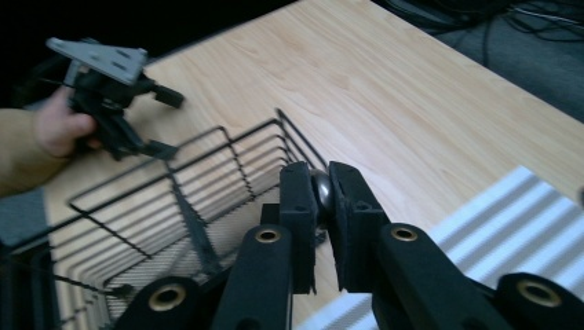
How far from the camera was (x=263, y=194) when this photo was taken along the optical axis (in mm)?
346

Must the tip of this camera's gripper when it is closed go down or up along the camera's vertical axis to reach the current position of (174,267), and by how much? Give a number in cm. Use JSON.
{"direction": "down", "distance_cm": 9.9}

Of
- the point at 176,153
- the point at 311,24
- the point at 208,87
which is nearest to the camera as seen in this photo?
the point at 176,153

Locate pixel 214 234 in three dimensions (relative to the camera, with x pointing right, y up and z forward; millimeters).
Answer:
(-84, -76, 324)

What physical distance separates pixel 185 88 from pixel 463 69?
0.417 m

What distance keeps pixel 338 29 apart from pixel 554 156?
0.359 metres

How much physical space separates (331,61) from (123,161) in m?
0.335

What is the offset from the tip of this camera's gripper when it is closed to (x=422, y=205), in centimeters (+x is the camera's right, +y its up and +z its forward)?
(13.1, -3.7, 20.8)

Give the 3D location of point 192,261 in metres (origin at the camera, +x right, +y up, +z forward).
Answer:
(-0.103, -0.101, 0.309)

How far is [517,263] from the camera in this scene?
279mm

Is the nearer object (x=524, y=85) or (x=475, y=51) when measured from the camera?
(x=524, y=85)

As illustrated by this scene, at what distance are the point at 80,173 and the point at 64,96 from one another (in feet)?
0.349

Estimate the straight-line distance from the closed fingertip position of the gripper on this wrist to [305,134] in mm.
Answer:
284

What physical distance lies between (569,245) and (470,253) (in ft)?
0.304

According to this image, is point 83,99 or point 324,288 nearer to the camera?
point 324,288

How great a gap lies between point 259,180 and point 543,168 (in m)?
0.321

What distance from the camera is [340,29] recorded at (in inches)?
20.23

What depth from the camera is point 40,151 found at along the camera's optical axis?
1.158ft

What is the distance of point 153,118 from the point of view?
0.434 m

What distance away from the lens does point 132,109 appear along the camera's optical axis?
1.476 ft

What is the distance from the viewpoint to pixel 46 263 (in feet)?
1.056

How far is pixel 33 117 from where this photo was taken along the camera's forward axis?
34.7cm

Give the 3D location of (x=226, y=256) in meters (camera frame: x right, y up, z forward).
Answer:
(-0.067, -0.095, 0.309)

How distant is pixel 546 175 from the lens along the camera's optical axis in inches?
12.88

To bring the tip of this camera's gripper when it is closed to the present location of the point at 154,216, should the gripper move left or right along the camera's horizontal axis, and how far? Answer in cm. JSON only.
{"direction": "left", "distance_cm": 16.6}

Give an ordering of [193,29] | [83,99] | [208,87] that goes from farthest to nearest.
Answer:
[193,29], [208,87], [83,99]

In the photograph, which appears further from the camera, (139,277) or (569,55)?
(569,55)
